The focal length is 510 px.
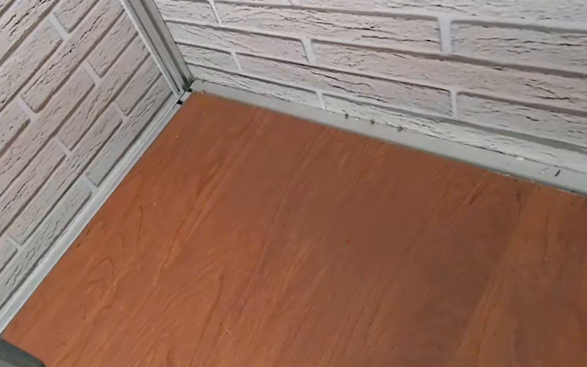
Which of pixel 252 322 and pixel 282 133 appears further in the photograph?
pixel 282 133

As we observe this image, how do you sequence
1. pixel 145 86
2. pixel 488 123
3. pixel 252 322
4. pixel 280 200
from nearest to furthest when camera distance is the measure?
pixel 252 322 → pixel 488 123 → pixel 280 200 → pixel 145 86

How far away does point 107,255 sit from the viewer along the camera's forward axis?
2.324ft

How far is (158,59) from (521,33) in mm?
560

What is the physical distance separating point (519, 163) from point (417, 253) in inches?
5.72

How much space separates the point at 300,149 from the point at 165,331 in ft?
0.960

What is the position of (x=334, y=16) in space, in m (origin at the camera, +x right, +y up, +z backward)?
(0.041, 0.184, -0.626)

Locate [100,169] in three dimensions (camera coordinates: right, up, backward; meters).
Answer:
(-0.336, 0.022, -0.834)

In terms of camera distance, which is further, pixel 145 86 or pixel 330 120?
pixel 145 86

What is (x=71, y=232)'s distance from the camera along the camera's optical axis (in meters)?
0.798

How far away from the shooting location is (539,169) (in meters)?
0.627

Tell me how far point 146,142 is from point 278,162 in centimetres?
29.9

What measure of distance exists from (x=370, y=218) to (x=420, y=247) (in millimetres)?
64

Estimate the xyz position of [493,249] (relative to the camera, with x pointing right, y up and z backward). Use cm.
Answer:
(18.7, -6.1, -58.3)

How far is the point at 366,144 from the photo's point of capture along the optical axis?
70.3 cm

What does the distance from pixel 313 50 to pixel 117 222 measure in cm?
36.8

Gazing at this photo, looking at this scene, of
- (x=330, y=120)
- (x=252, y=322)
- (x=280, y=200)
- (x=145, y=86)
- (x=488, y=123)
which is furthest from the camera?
(x=145, y=86)

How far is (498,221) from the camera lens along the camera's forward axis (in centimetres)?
59.9

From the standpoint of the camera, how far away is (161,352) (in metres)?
0.600

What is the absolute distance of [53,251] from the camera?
79.1 cm

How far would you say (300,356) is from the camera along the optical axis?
560 millimetres

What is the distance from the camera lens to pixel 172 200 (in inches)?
29.05

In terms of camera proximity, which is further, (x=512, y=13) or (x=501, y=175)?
(x=501, y=175)
